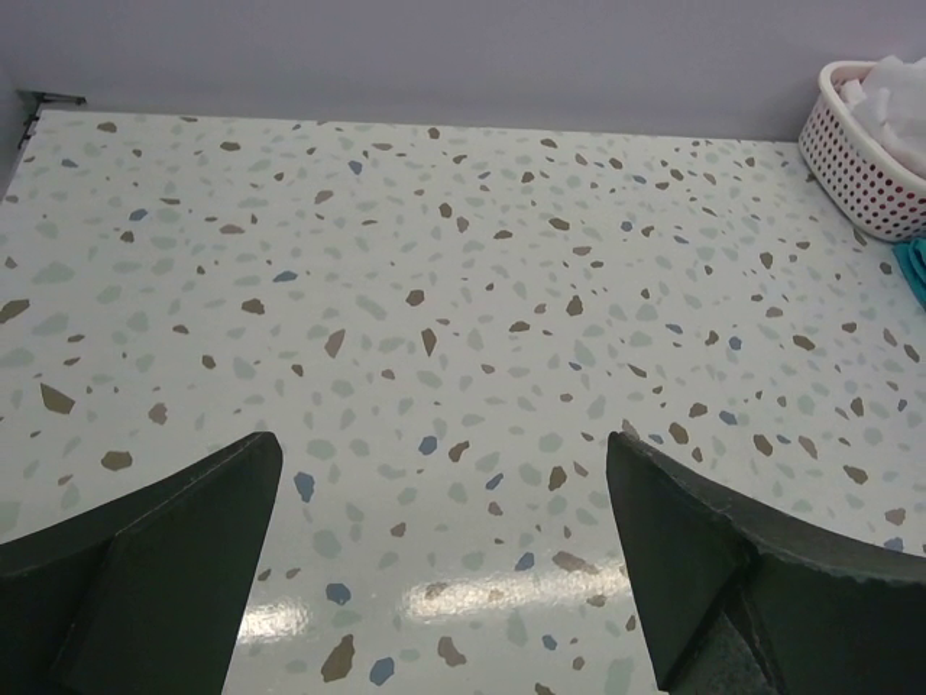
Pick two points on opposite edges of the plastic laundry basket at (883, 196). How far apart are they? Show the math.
Physical size ≈ 20.4 cm
Edge pixels: (821, 72), (896, 240)
Size in the image = √((896 − 821)² + (240 − 72)²) = 184 px
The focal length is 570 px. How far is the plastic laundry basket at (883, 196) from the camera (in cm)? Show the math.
Depth = focal length × physical size / size in the image = 570 × 20.4 / 184 = 63.2 cm
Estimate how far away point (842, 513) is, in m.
0.424
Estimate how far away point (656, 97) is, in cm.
66.1
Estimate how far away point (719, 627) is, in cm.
8.3
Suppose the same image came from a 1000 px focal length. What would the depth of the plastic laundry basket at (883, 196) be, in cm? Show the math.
Depth = focal length × physical size / size in the image = 1000 × 20.4 / 184 = 110.9 cm
